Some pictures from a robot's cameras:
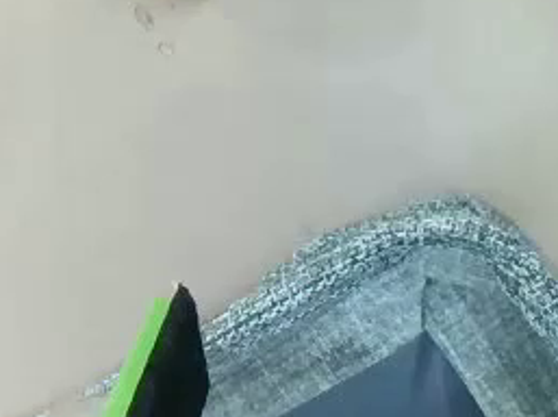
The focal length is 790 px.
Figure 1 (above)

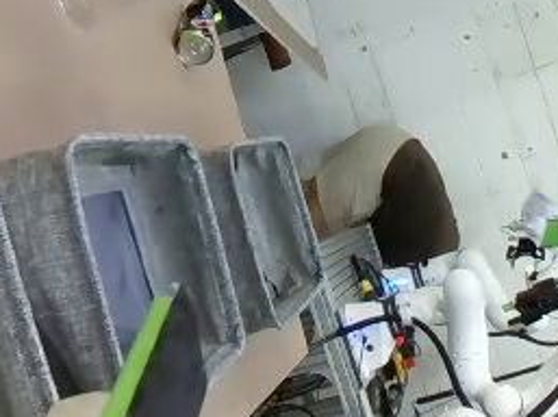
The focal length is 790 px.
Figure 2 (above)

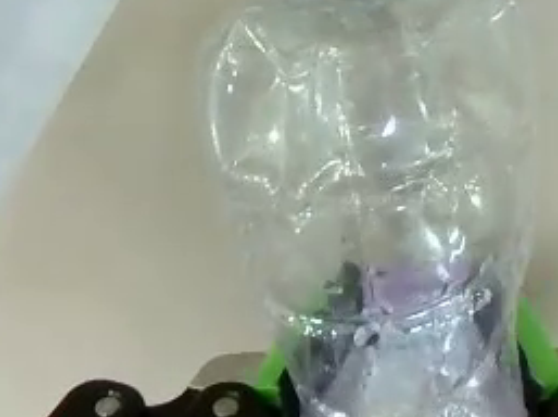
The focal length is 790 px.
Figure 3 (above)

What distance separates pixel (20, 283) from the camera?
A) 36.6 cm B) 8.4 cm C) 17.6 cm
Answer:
C) 17.6 cm
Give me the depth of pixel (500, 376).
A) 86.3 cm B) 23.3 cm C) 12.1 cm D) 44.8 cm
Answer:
C) 12.1 cm
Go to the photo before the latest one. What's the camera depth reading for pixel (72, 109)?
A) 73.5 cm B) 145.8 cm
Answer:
A) 73.5 cm
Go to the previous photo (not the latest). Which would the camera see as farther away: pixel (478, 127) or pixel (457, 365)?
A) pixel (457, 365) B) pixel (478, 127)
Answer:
B) pixel (478, 127)
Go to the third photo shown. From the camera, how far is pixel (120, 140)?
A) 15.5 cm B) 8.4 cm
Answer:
A) 15.5 cm
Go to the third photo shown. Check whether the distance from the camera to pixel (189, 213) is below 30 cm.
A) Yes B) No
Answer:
A) Yes
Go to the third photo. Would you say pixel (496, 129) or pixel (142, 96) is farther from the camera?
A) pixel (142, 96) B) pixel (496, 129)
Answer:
A) pixel (142, 96)
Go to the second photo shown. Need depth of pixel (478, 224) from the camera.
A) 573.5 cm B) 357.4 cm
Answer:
B) 357.4 cm
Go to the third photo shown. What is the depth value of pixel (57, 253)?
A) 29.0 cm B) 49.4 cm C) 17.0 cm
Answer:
C) 17.0 cm
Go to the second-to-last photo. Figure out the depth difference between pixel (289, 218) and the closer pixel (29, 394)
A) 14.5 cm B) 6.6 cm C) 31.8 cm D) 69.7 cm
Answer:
D) 69.7 cm
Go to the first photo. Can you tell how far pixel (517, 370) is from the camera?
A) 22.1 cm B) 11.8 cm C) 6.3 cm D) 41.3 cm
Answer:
A) 22.1 cm
